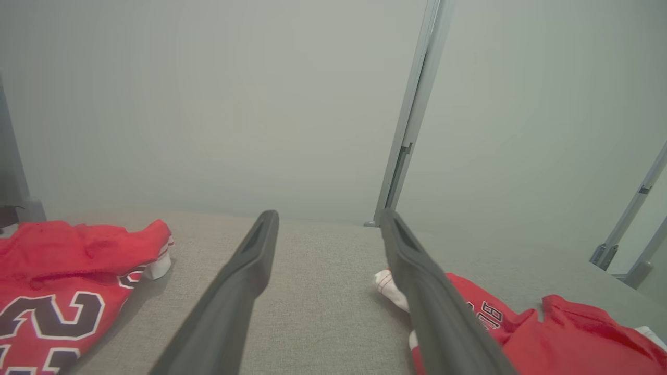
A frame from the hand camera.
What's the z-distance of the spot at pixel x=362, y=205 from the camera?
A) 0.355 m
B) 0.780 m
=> B
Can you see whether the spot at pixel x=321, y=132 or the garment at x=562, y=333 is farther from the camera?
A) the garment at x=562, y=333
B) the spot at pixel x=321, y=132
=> B
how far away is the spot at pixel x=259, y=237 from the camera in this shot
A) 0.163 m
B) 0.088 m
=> B
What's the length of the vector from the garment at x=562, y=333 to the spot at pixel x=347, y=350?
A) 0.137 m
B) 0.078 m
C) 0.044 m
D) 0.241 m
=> D
